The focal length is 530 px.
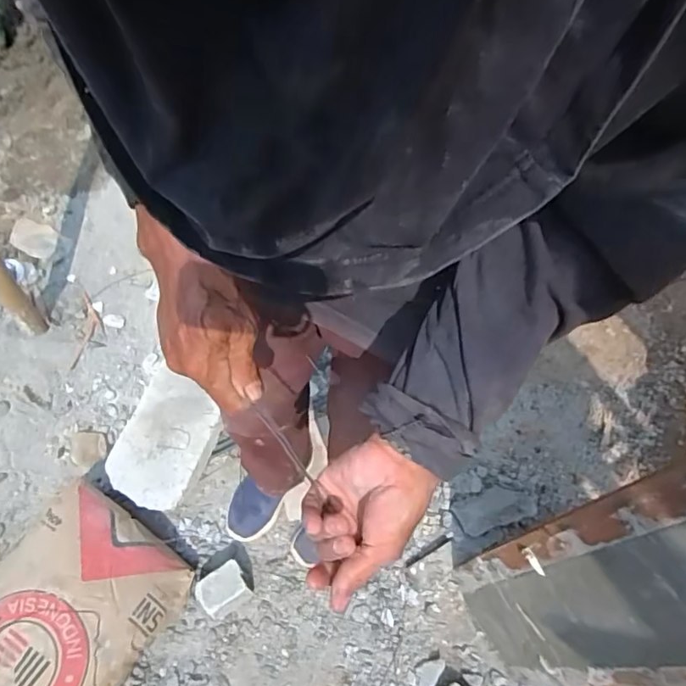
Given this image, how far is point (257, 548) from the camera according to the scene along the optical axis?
1141mm

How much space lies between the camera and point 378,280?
27.9 centimetres

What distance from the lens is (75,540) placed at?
941mm

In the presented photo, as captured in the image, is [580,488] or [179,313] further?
[580,488]

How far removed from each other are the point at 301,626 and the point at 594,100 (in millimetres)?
1116

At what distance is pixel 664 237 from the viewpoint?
11.86 inches

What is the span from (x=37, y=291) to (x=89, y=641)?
3.067 feet

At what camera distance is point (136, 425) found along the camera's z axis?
1.175 meters

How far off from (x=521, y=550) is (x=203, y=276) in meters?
0.748

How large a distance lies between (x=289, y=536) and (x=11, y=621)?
56.6 centimetres

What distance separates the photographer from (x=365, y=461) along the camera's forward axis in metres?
0.408

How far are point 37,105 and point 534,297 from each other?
197.7 centimetres

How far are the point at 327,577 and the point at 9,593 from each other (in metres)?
0.788

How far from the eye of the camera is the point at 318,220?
0.232m

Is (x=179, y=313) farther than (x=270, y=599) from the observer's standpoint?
No

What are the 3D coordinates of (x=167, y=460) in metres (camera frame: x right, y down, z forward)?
(-0.398, 0.265, 1.137)

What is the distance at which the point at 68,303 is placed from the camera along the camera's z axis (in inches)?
54.99

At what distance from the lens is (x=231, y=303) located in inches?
16.10

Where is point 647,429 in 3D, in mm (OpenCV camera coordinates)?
(762, 225, 1376)

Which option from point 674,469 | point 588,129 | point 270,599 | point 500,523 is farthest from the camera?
point 500,523

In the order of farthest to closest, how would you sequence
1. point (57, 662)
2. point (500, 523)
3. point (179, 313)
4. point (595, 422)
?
point (595, 422), point (500, 523), point (57, 662), point (179, 313)

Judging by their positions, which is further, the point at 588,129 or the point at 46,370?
the point at 46,370

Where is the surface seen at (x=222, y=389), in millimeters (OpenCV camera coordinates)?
(-99, 39, 419)
